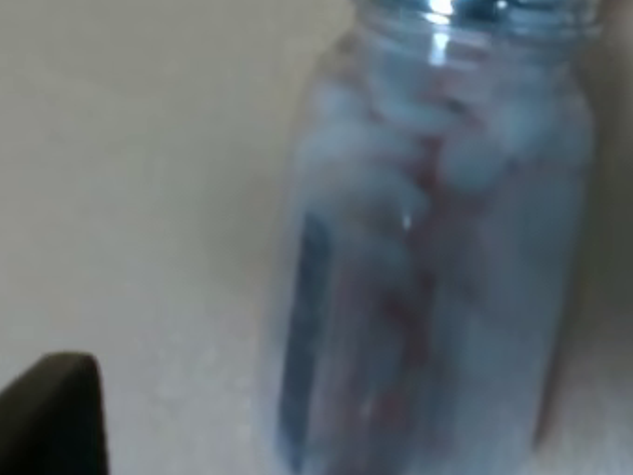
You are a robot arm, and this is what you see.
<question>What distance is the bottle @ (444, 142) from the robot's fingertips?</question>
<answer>roughly 32 millimeters</answer>
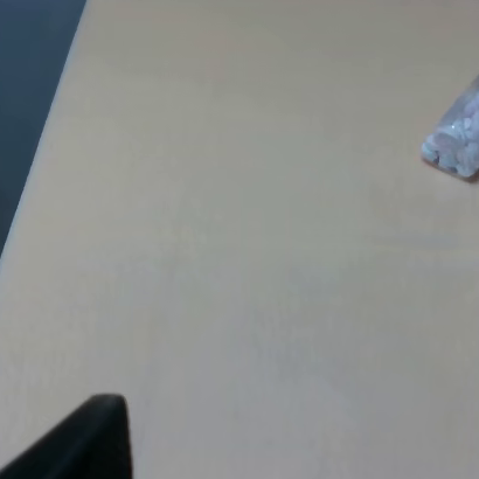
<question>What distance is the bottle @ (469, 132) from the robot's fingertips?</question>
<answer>roughly 336 millimeters</answer>
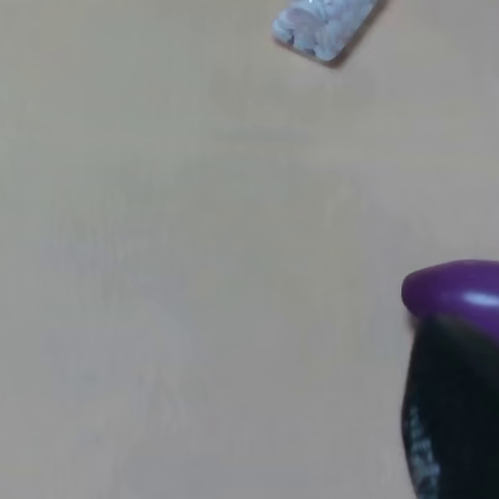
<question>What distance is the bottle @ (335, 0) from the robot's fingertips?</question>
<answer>roughly 340 millimeters</answer>
